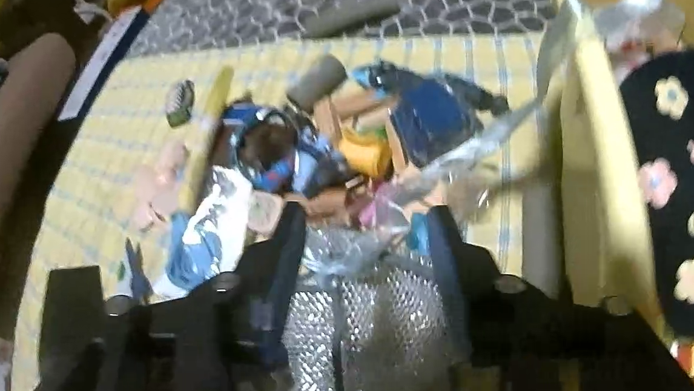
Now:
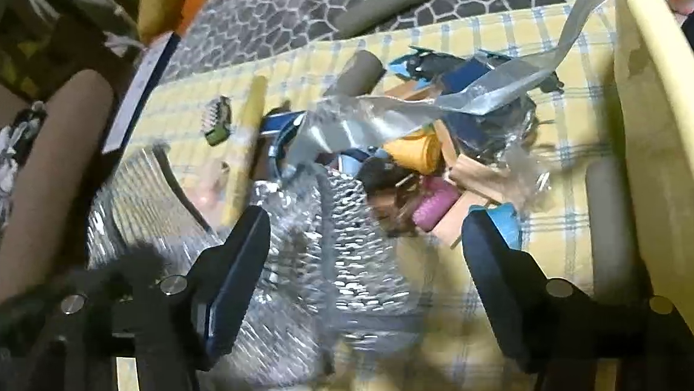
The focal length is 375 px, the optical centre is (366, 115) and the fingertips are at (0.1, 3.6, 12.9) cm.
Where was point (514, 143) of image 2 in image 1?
[459, 160]
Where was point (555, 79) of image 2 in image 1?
[505, 105]
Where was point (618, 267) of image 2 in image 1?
[545, 283]
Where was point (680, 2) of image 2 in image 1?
[630, 53]
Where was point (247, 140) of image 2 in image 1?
[209, 127]
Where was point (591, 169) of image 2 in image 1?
[528, 191]
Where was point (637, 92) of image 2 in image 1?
[580, 128]
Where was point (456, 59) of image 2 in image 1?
[415, 76]
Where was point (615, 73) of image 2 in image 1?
[561, 109]
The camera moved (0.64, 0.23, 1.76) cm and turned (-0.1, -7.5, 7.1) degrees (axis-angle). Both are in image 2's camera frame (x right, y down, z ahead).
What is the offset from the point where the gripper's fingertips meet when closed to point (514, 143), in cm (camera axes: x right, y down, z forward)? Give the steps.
Match in image 1: (459, 160)
Lens distortion: small
With the camera's turn undone = (459, 160) rotated by (0.1, 7.5, -7.1) degrees = (518, 146)
Disparity in x = 518 - 514 = 4 px, too small to triangulate
Estimated depth ≈ 21.6 cm
Right of the camera ≈ 9.0 cm
Down from the camera ≈ 1.7 cm
From the fingertips = (right, down, depth) - fingertips = (9.0, 1.7, 21.6) - (0.1, 3.6, 12.9) = (8.9, -1.9, 8.7) cm
Between the fingers? no
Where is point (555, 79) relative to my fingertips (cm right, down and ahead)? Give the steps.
Match in image 1: (505, 105)
Lens distortion: too large to triangulate
Estimated depth ≈ 24.6 cm
Right of the camera ≈ 13.7 cm
Down from the camera ≈ -2.6 cm
From the fingertips = (right, down, depth) - fingertips = (13.7, -2.6, 24.6) - (0.1, 3.6, 12.9) = (13.6, -6.2, 11.7) cm
Between the fingers? no
